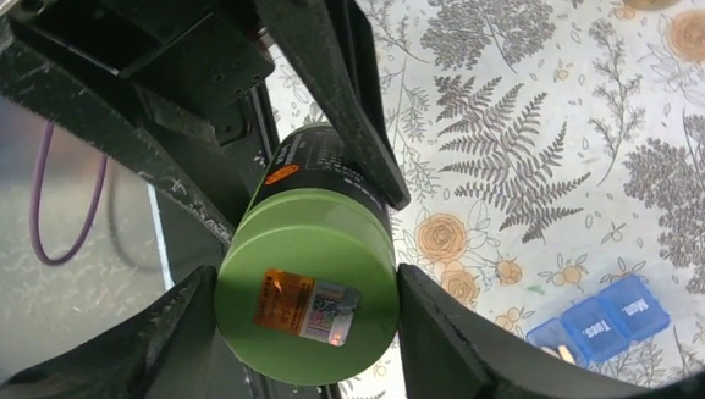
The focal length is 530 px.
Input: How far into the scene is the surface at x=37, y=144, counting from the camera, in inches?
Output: 23 inches, roughly.
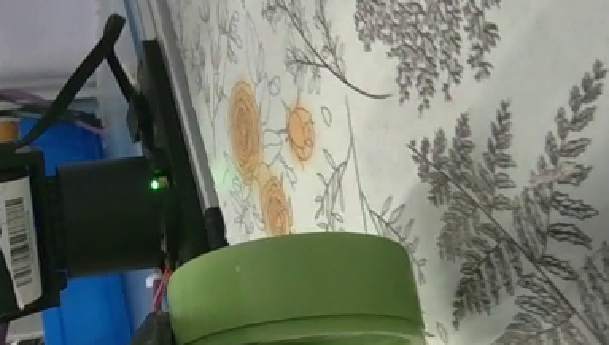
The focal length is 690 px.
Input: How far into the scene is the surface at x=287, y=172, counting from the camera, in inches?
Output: 9 inches, roughly.
